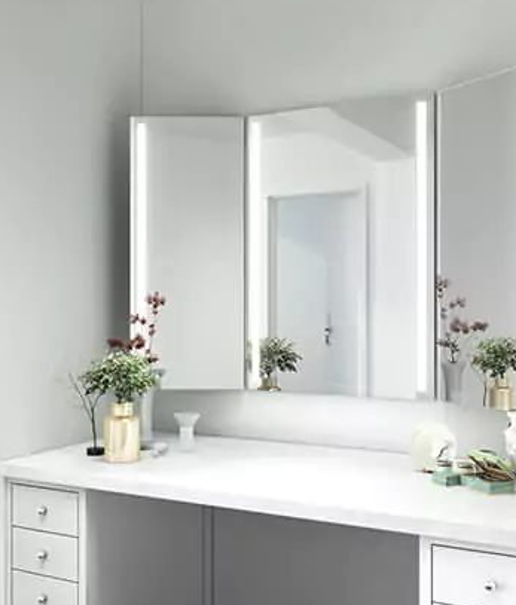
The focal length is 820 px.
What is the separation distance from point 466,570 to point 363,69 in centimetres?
158

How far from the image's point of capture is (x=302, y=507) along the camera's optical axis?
1889 mm

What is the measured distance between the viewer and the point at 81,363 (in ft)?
8.93

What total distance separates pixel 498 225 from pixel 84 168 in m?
1.34

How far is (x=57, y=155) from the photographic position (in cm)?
264

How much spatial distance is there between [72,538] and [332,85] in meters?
1.60

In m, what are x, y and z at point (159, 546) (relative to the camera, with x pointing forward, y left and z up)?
(2.58, 0.32, -0.79)

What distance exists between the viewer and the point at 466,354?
2.35 m

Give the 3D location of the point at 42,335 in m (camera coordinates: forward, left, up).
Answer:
(2.55, 0.68, -0.10)

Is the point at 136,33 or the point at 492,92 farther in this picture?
the point at 136,33

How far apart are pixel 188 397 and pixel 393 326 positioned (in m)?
0.81

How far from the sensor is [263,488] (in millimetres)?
2026

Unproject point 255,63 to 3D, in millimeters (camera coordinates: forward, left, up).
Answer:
(2804, 14, 788)

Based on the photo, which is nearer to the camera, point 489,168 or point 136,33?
point 489,168

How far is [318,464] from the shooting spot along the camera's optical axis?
2376 millimetres

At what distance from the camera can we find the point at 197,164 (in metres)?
2.75

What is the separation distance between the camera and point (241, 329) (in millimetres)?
2705

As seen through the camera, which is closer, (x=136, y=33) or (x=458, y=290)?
(x=458, y=290)

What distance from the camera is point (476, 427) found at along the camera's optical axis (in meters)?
2.41

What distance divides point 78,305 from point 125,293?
252 millimetres

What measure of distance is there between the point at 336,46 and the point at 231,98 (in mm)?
395
